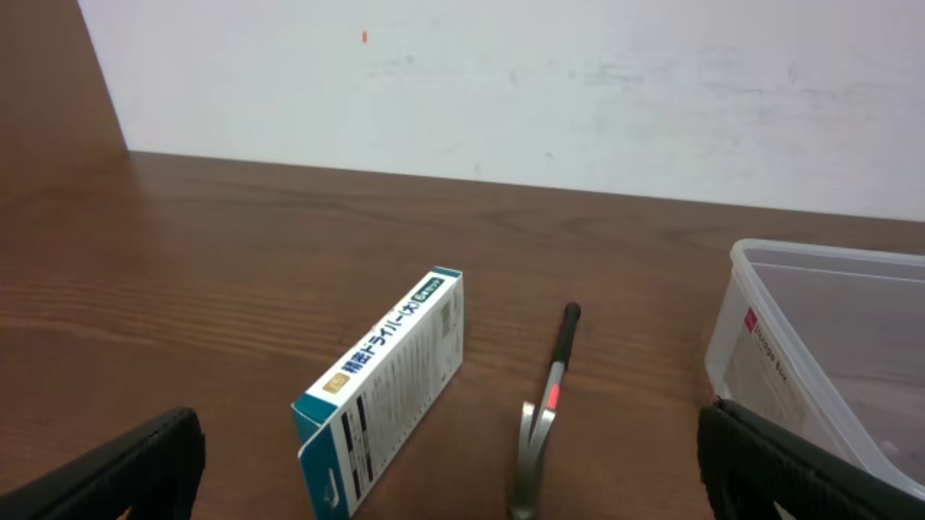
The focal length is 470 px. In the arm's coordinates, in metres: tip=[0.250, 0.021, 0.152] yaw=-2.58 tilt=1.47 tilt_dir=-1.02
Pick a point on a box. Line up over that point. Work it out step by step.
Box: at (362, 409)
Spot straight below the gripper: below the picture
Error right in the picture ≈ -0.043 m
Error up in the picture ≈ 0.092 m
Picture right, in the arm's axes = (cos(yaw), sin(yaw)) = (cos(-2.58), sin(-2.58)) = (-0.846, -0.533)
Picture up, in the arm's axes = (-sin(yaw), cos(yaw)) = (0.533, -0.846)
Move = error right × picture right + error up × picture up = -0.043 × (-0.846, -0.533) + 0.092 × (0.533, -0.846) = (0.085, -0.055) m
Goal = tip + move = (0.250, 0.021) + (0.085, -0.055) = (0.335, -0.034) m
Length of the move = √(0.085² + (-0.055)²) = 0.101 m
Lined up before moving (within 0.02 m)? 0.101 ≥ 0.02, so no
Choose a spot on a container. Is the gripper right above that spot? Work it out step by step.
Container: at (795, 345)
Spot straight below the gripper: below the picture
Error right in the picture ≈ 0.164 m
Error up in the picture ≈ 0.106 m
Picture right, in the arm's axes = (cos(yaw), sin(yaw)) = (cos(-2.58), sin(-2.58)) = (-0.846, -0.533)
Picture up, in the arm's axes = (-sin(yaw), cos(yaw)) = (0.533, -0.846)
Move = error right × picture right + error up × picture up = 0.164 × (-0.846, -0.533) + 0.106 × (0.533, -0.846) = (-0.082, -0.177) m
Goal = tip + move = (0.250, 0.021) + (-0.082, -0.177) = (0.168, -0.156) m
Length of the move = √((-0.082)² + (-0.177)²) = 0.195 m
Lined up (within 0.02 m)? 0.195 ≥ 0.02, so no
